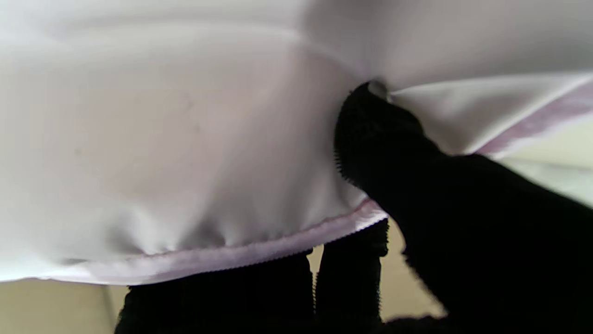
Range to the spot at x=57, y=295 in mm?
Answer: 259 mm
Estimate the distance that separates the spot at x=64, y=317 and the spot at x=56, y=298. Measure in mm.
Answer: 21 mm
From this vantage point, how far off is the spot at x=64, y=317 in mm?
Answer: 257 mm
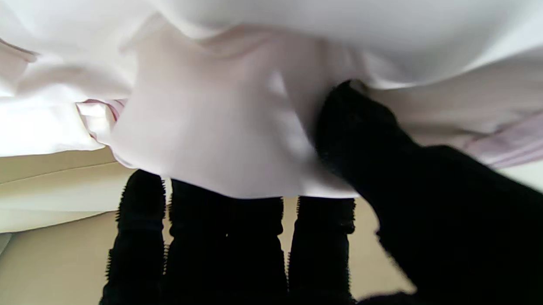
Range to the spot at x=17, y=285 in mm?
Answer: 285 mm
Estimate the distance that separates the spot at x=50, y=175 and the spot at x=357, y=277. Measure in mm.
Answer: 430 mm
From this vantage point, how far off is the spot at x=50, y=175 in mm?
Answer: 304 mm
